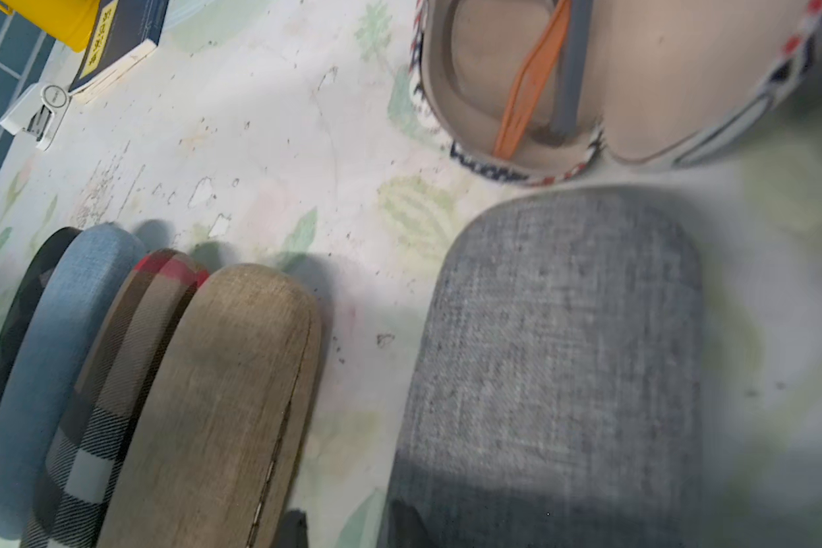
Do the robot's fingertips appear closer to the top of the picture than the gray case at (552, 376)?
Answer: No
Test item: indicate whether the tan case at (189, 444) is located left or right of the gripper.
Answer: Left
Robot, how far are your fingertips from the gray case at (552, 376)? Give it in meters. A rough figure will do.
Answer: 0.05 m
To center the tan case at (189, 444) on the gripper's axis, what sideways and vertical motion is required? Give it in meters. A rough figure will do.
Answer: 0.05 m left, 0.03 m down
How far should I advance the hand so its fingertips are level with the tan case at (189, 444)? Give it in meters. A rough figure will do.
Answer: 0.05 m
